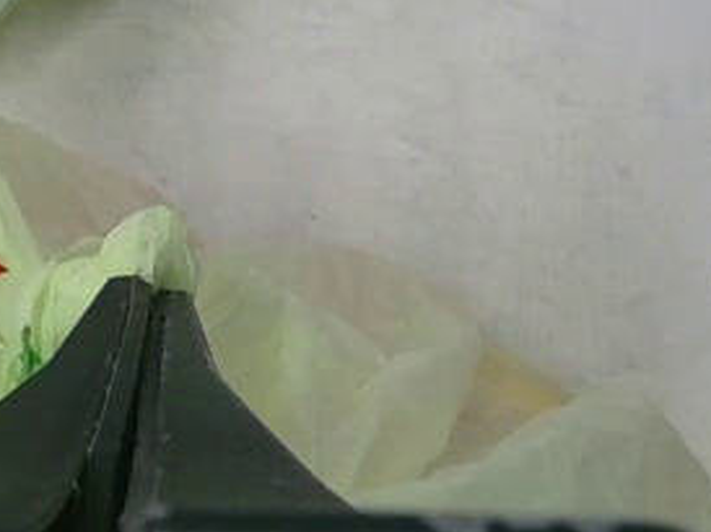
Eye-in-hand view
Input: Tell me how far into the scene the point at 372,224 sits, measured from the camera. Reply in plain English.
Output: The depth is 0.445m.
Input: Tell me how far into the scene the point at 579,232 sits, measured from the camera. Reply in plain English.
Output: The depth is 0.443m.
Input: Tell me how far into the scene the point at 37,79 sits, measured from the camera. Reply in plain English.
Output: The depth is 0.472m.
Input: Tell me how far into the scene the point at 35,45 sits, measured from the camera. Reply in plain English.
Output: The depth is 0.478m.
Input: Tell me how far into the scene the point at 434,97 sits, measured from the camera. Reply in plain English.
Output: The depth is 0.463m.
Input: Tell me how far into the scene the point at 164,390 sits, measured from the camera. Reply in plain English.
Output: The depth is 0.100m.
Input: Please report the distance between the lens and the point at 701,253. Reply in plain English.
Output: The point at 701,253 sits about 0.440m away.
